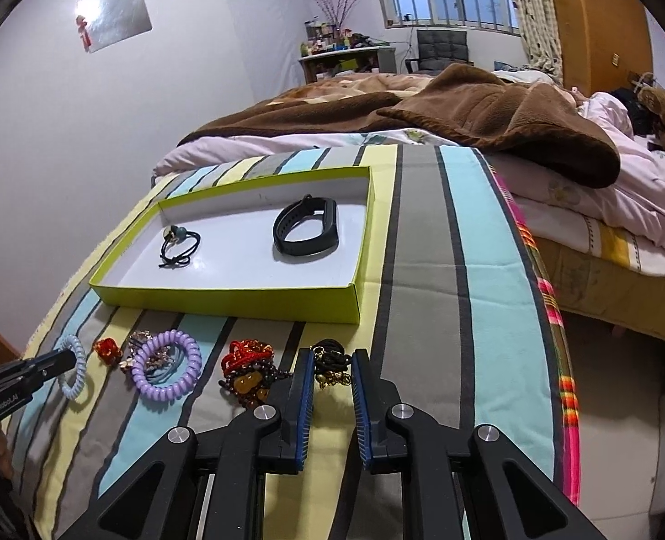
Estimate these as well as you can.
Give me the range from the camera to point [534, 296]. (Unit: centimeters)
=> 14.7 cm.
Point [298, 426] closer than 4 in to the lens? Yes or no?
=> Yes.
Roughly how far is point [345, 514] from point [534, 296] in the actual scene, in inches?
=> 6.5 in.
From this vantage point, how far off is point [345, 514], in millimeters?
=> 91 mm.
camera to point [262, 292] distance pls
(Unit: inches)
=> 6.2 in.
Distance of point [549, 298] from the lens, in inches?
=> 5.8 in.
